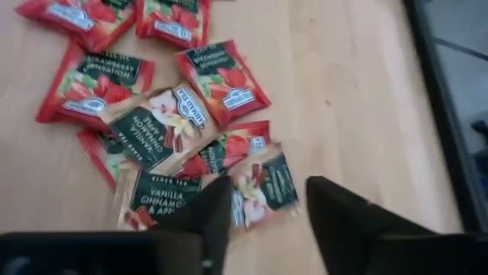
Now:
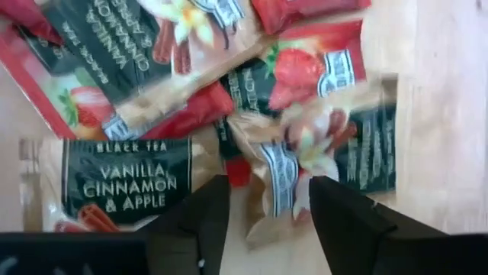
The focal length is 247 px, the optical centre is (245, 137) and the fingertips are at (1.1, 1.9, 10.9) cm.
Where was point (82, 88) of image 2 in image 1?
[126, 161]
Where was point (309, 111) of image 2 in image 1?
[242, 167]
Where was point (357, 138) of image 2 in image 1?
[269, 177]
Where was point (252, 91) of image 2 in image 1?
[213, 158]
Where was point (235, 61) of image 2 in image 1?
[205, 143]
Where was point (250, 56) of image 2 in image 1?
[212, 140]
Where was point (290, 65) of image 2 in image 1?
[232, 143]
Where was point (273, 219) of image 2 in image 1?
[236, 228]
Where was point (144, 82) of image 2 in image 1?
[160, 158]
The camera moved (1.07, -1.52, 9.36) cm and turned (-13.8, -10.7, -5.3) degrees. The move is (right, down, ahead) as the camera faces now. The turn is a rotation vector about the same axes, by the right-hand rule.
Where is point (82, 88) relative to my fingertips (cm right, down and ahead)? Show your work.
In image 1: (126, 161)
Lens distortion: small
Corrected for the turn = (126, 161) rotated by (13.8, 10.7, 5.3) degrees = (179, 93)
Parallax in x = 179 - 82 = 97 px
Pixels from centre = 179 - 245 = -66 px
Depth = (focal length * move right - pixels from centre * move ahead) / parallax = (247 * 1.07 - (-66) * 9.36) / 97 = (264.29 - (-617.76)) / 97 = 882.05 / 97 = 9.1 cm
Right of the camera = (x - centre x) * depth / focal length = (82 - 245) * 9.1 / 247 = -6.0 cm
Down from the camera = (y - centre y) * depth / focal length = (88 - 137) * 9.1 / 247 = -1.8 cm
From the fingertips = (right, down, depth) - fingertips = (-6.0, -1.8, 9.1) - (1.1, 1.9, 10.9) = (-7.1, -3.7, -1.8) cm
Would the fingertips close on that exact spot? no
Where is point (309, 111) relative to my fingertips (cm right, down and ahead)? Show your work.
In image 1: (242, 167)
Lens distortion: small, but there's too little parallax to triangulate reliably
Depth by eye ≈ 10.2 cm
Right of the camera = (x - centre x) * depth / focal length = (309 - 245) * 10.2 / 247 = 2.6 cm
Down from the camera = (y - centre y) * depth / focal length = (111 - 137) * 10.2 / 247 = -1.1 cm
From the fingertips = (right, down, depth) - fingertips = (2.6, -1.1, 10.2) - (1.1, 1.9, 10.9) = (1.5, -3.0, -0.7) cm
Would the fingertips close on that exact spot? no
